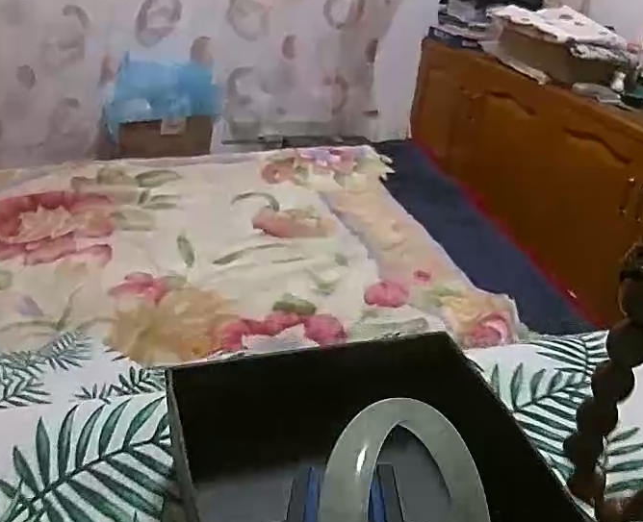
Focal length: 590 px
which nearer pixel [191, 230] vs pixel [391, 76] = pixel [191, 230]
estimated depth of pixel [173, 257] = 98 centimetres
Euclidean distance pixel [550, 49] to pixel [361, 104] = 76 centimetres
depth at pixel [590, 237] = 154 centimetres
true distance pixel [226, 1] to pixel [191, 230] = 117 centimetres
pixel [361, 104] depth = 215 centimetres
depth reading for pixel [550, 49] = 161 centimetres
depth at pixel [226, 1] = 189 centimetres
